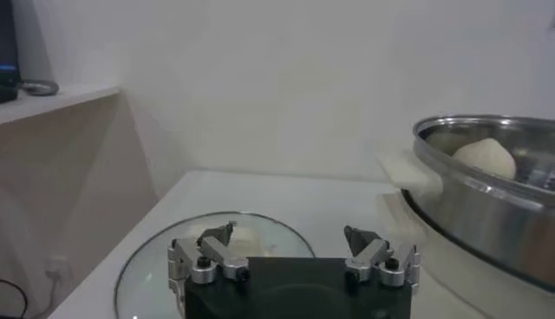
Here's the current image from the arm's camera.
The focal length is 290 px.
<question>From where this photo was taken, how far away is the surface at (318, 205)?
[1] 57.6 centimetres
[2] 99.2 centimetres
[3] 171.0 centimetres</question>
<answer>[1] 57.6 centimetres</answer>
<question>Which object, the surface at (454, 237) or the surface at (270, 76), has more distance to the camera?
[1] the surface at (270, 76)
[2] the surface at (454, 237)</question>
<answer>[1] the surface at (270, 76)</answer>
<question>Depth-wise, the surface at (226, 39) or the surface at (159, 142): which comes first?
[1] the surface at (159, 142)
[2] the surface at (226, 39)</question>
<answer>[2] the surface at (226, 39)</answer>
